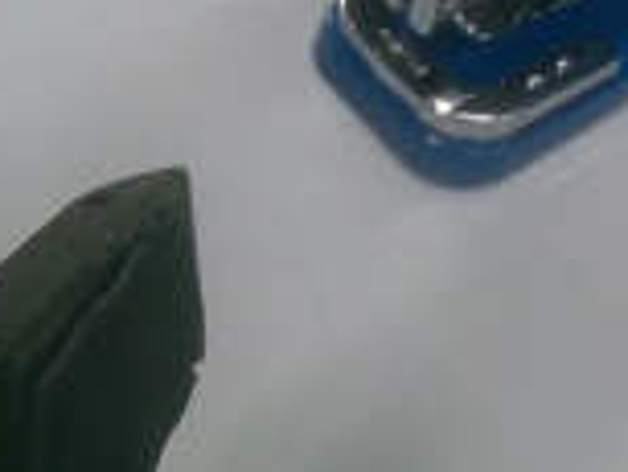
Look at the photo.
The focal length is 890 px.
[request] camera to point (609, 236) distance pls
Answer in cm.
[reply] About 18.1 cm from the camera.
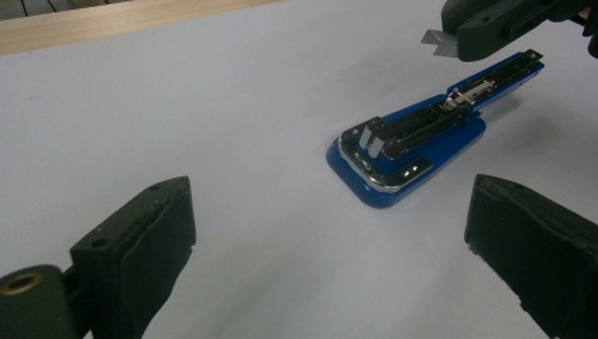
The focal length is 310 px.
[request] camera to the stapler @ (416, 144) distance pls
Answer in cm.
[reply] About 19.6 cm from the camera.
